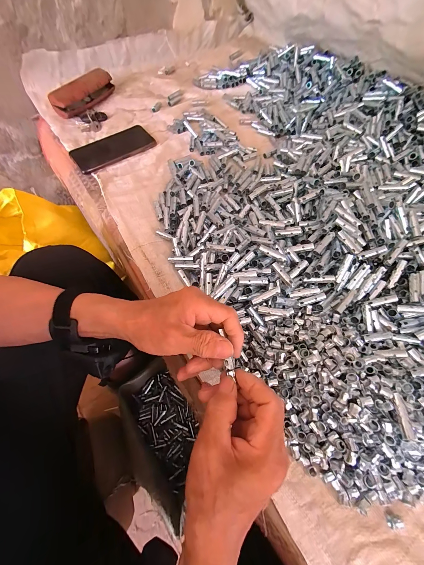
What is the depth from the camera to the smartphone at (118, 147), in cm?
47.9
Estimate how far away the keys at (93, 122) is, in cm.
51.8
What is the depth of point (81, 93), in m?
0.523
